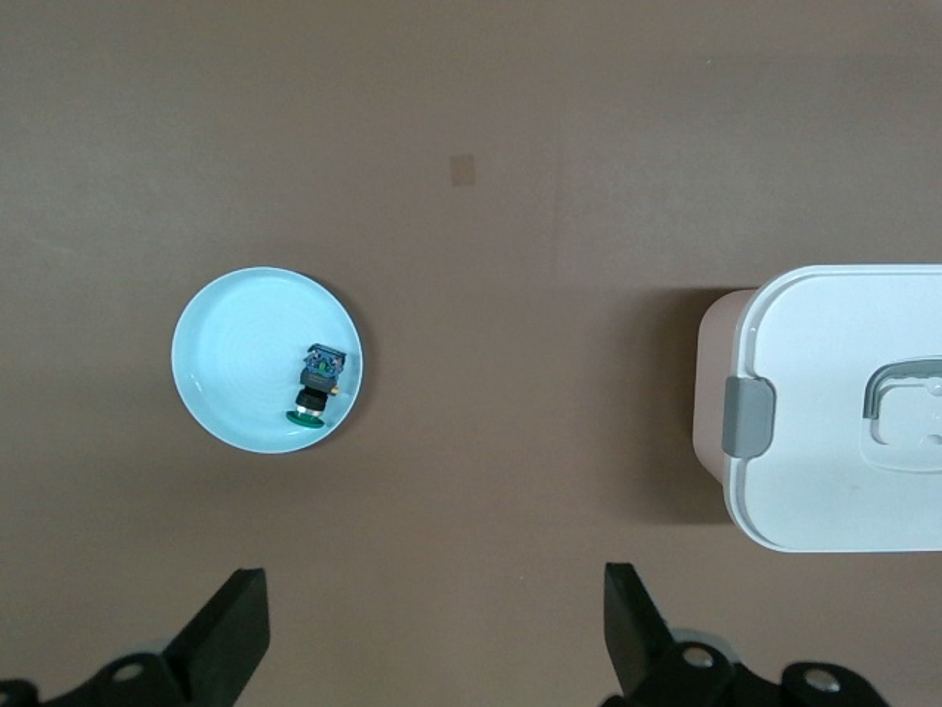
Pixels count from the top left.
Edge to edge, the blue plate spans 7.4 inches.
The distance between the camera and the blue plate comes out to 22.5 inches.
